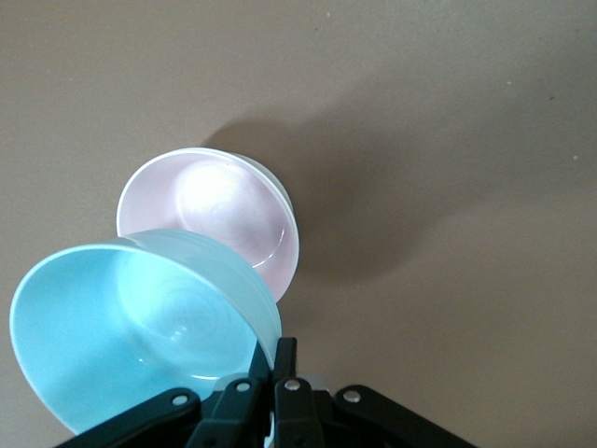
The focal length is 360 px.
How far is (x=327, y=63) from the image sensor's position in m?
0.23

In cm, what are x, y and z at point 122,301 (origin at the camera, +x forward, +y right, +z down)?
(18.7, -9.3, 3.9)

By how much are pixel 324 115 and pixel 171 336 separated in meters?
0.16

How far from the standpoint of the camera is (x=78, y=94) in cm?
26.0

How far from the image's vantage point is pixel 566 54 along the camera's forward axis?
0.20 meters

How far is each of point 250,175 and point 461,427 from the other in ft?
0.91

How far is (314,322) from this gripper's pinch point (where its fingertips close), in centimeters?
13.3

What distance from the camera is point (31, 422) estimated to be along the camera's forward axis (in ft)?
1.26

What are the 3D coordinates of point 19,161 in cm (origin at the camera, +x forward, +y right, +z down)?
(28.8, -22.7, -5.1)

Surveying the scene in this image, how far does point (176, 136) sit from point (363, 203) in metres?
0.14

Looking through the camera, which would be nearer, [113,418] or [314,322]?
[113,418]

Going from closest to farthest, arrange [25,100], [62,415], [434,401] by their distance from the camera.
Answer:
[62,415], [25,100], [434,401]

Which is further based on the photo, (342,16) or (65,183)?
(65,183)

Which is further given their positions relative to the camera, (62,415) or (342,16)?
(342,16)

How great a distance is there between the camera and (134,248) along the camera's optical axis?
0.13 meters

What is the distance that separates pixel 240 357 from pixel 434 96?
19.2 centimetres

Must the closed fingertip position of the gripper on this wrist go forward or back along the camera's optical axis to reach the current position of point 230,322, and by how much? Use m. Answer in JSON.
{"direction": "forward", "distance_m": 0.019}

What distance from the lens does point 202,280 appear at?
0.13m

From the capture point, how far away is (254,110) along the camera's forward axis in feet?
0.80

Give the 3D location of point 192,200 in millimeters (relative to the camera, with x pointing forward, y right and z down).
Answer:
(252, -76, -18)

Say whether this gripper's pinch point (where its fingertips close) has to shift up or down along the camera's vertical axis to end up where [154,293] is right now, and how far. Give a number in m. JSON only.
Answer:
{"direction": "up", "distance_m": 0.025}

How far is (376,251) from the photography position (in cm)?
26.6

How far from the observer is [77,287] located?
0.17 metres

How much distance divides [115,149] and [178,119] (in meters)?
0.06

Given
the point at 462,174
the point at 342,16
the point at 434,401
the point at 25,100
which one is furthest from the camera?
the point at 434,401

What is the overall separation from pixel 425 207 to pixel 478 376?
5.91 inches

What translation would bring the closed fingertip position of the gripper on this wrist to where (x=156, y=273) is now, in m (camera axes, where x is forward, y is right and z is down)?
(0.016, -0.062, -0.036)
